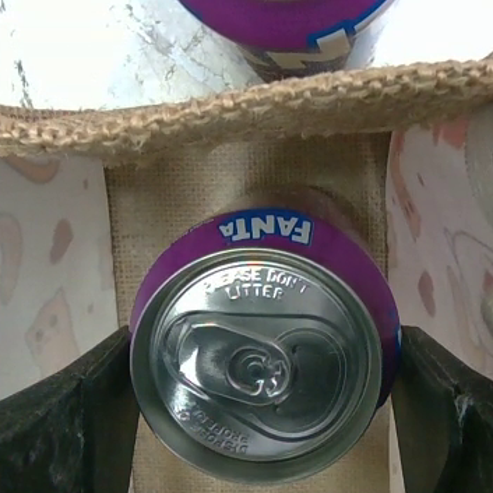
In this image, how far are the gripper's fingertips from the purple Fanta can near <257, 358>, in centimetres? Round it. Number only.
=> 3
